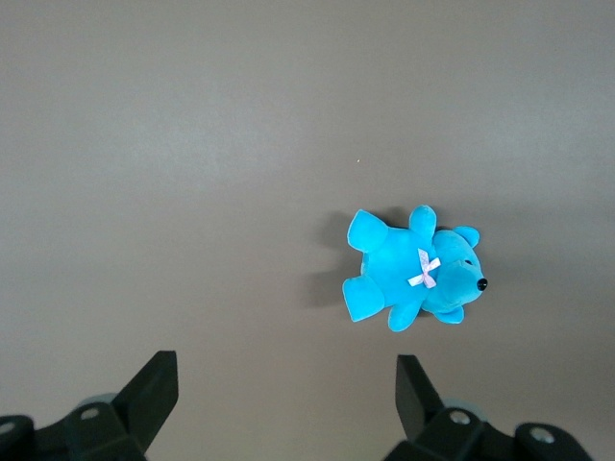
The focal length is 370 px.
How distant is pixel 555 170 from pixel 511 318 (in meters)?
0.22

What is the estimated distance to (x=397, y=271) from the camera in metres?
0.51

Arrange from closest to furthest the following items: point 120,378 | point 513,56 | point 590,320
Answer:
point 513,56 < point 590,320 < point 120,378

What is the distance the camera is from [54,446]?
0.308ft

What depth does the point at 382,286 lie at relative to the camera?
51.1 cm

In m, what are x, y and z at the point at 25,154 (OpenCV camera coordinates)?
(-0.416, -0.119, 0.541)

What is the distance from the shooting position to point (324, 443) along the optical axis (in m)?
0.60

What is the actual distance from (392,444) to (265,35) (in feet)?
2.23

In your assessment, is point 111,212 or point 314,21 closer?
point 314,21

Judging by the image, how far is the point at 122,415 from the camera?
0.11 metres

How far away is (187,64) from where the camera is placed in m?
0.51

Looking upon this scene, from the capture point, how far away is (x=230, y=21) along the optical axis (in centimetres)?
49.8

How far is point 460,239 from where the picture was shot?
1.741 ft

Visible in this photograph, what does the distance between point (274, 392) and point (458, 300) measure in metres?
0.32

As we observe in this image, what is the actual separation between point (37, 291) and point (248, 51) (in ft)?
1.59

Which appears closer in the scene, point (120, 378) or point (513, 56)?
point (513, 56)

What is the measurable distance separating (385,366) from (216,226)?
34.7 centimetres

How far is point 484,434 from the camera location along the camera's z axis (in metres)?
0.10

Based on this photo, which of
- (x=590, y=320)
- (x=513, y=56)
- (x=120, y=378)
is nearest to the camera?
(x=513, y=56)

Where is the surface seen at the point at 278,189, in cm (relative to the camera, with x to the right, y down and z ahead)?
(-4.6, -6.6, 53.6)

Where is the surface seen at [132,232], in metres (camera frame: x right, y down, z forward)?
(-0.266, -0.004, 0.554)

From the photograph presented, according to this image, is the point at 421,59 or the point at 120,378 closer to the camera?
the point at 421,59

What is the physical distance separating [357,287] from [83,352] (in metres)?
0.45
